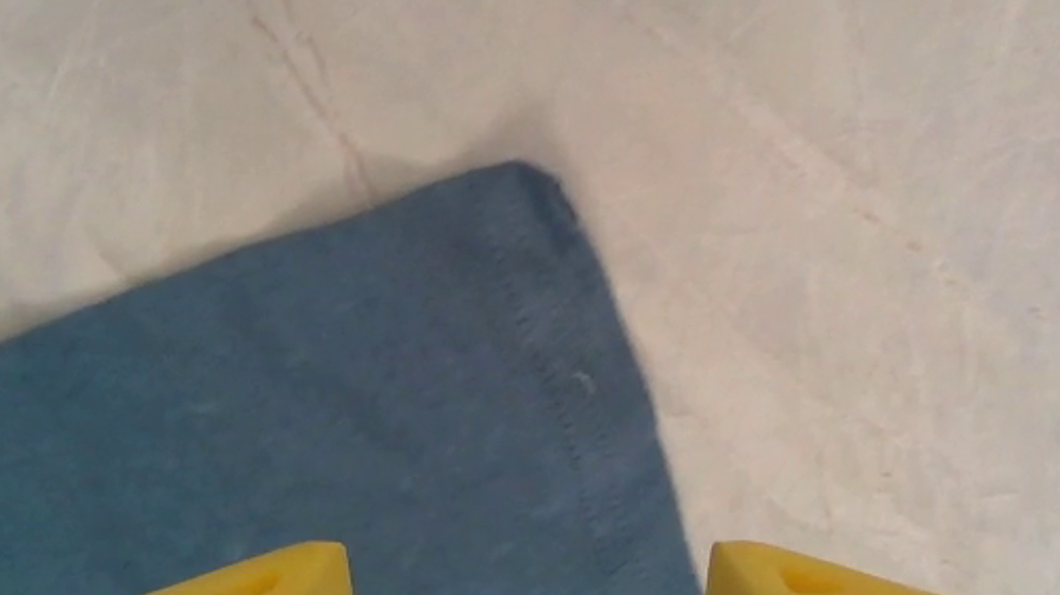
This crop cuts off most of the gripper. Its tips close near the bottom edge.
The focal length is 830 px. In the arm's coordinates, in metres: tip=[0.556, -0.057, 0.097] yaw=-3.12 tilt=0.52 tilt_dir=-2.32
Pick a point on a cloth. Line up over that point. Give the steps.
Cloth: pixel (404, 380)
Going straight down, the gripper lands at: (391, 429)
Gap right in the image ~ 0.003 m
Gap up in the image ~ 0.010 m
Image right, in the arm's axes = (cos(yaw), sin(yaw)) = (cos(-3.12), sin(-3.12)) = (-1.000, -0.022)
Image up, in the arm's axes = (-sin(yaw), cos(yaw)) = (0.022, -1.000)
Move = gap right * image right + gap up * image up = 0.003 * (-1.000, -0.022) + 0.010 * (0.022, -1.000) = (-0.003, -0.010) m
Goal = tip + move = (0.556, -0.057) + (-0.003, -0.010) = (0.553, -0.067) m
Distance to move = sqrt((-0.003)**2 + (-0.010)**2) = 0.010 m
Already lined up (within 0.02 m)? 0.010 < 0.02, so yes
